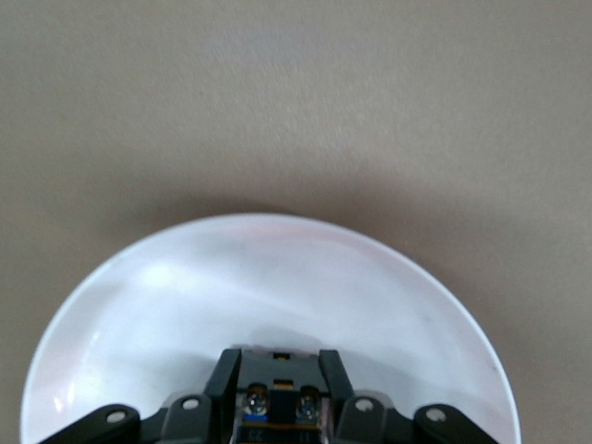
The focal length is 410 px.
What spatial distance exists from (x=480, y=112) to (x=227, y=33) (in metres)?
0.095

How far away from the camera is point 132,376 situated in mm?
155

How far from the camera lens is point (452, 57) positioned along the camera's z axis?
0.464ft

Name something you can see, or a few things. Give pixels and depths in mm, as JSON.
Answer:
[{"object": "orange switch", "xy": [278, 424], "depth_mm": 126}, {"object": "plate", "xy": [268, 290], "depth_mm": 144}]

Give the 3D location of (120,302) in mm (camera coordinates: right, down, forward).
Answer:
(-64, 29, 149)

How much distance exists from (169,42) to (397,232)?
4.26 inches

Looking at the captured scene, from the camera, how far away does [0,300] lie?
0.546 ft

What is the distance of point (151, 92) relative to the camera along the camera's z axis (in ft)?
0.496

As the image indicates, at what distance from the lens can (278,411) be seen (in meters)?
0.126

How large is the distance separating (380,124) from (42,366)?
0.151 metres

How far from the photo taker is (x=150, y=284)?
0.147 m

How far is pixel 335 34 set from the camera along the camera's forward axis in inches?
5.65

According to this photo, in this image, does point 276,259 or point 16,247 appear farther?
point 16,247

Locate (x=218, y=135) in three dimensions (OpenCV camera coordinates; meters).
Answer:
(-0.028, -0.032, 0.151)

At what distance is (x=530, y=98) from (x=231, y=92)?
0.107 metres

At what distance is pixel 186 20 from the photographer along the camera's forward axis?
0.481 ft
